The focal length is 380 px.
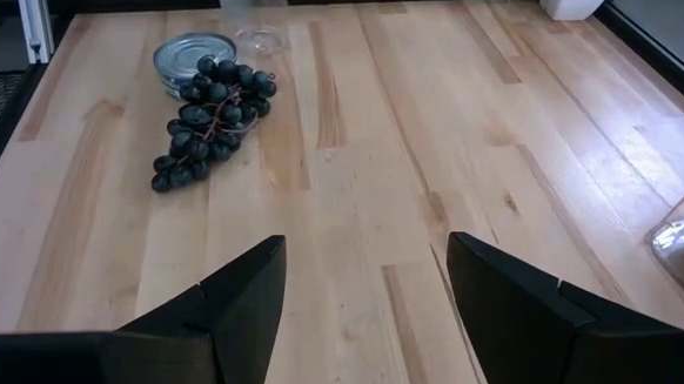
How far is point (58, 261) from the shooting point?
0.921 feet

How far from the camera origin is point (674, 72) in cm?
45.5

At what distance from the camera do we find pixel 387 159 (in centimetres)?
36.1

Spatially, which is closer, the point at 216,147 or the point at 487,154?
the point at 216,147

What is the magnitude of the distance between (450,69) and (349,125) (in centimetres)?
16.0

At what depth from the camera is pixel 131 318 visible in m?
0.259

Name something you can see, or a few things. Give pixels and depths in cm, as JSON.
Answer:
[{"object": "silver tin", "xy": [196, 56], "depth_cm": 39.5}]

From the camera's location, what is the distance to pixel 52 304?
26.1 cm

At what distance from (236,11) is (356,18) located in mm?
171

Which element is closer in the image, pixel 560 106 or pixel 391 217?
pixel 391 217

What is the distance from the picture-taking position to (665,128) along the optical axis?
40.8 centimetres

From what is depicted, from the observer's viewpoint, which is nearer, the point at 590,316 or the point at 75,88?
the point at 590,316

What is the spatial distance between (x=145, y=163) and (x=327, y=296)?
20.6 cm

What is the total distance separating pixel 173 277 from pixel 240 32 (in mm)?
311

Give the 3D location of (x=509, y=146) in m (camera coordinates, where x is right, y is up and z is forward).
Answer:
(0.167, 0.046, 0.380)

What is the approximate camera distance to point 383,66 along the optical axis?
452mm

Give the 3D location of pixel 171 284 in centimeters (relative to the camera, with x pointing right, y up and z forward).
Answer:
(-12.4, -6.7, 27.5)

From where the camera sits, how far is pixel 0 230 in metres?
0.294
